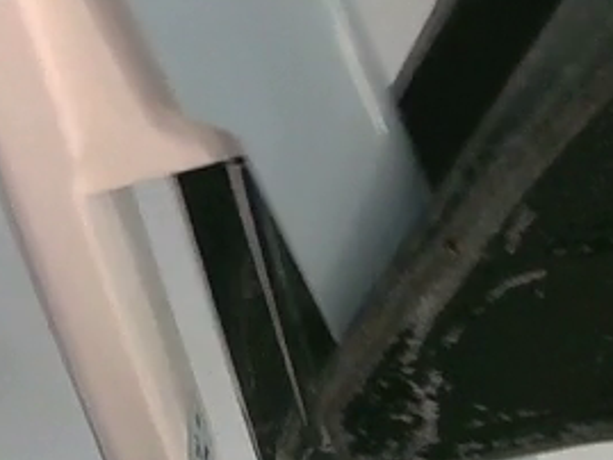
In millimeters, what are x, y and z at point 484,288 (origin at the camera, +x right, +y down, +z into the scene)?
(14, 4, 72)

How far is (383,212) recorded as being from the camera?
0.253 feet

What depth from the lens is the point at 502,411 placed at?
77mm

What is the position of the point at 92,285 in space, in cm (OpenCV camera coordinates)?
(-1.7, 0.4, 7.2)

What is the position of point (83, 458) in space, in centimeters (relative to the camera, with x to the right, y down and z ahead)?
(-6.2, 6.3, 24.9)

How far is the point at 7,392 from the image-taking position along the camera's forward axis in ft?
0.792

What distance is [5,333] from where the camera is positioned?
0.239 metres

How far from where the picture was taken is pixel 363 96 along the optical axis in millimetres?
74

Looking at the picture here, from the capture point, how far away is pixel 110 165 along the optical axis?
0.069m

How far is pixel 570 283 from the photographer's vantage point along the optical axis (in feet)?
0.237

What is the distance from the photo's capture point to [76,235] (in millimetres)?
70

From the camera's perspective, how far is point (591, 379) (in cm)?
7.5
